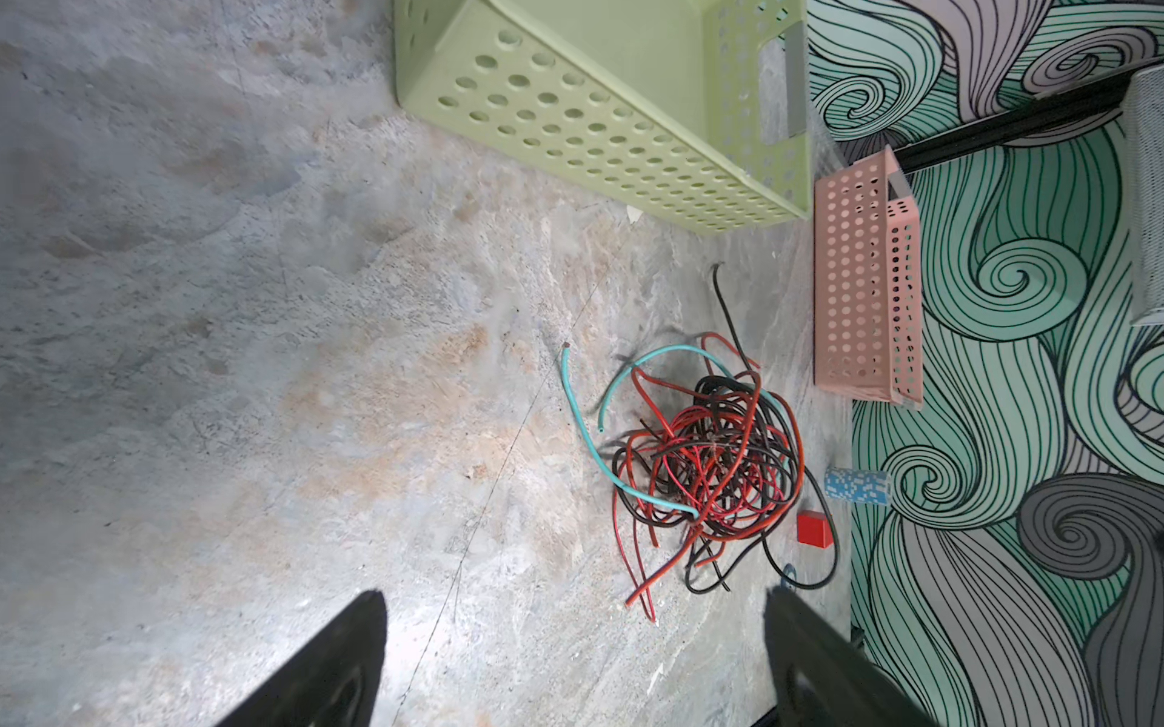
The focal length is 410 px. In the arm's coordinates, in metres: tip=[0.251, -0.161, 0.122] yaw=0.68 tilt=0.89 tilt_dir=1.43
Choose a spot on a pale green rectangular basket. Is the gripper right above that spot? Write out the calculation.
Pale green rectangular basket: pixel (612, 92)
Where the gripper would land: (399, 513)
Error right in the image ≈ 0.048 m
Error up in the image ≈ 0.161 m
Image right, in the arm's axes = (cos(yaw), sin(yaw)) = (cos(0.68), sin(0.68)) = (0.778, 0.629)
Image up, in the arm's axes = (-sin(yaw), cos(yaw)) = (-0.629, 0.778)
Move = error right × image right + error up × image up = 0.048 × (0.778, 0.629) + 0.161 × (-0.629, 0.778) = (-0.064, 0.155) m
New position = tip + move = (0.251, -0.161) + (-0.064, 0.155) = (0.187, -0.006) m
Distance to move = √((-0.064)² + 0.155²) = 0.168 m
Lined up (within 0.02 m)? 0.168 ≥ 0.02, so no
